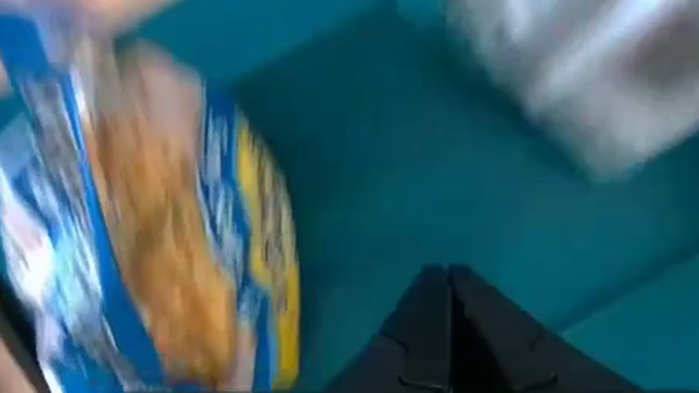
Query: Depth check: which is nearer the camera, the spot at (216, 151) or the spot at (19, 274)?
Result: the spot at (19, 274)
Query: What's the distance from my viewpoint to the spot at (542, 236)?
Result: 209 mm
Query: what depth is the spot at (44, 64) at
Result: 124 mm
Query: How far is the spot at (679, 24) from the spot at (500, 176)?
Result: 98 mm
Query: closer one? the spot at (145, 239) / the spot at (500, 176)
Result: the spot at (145, 239)
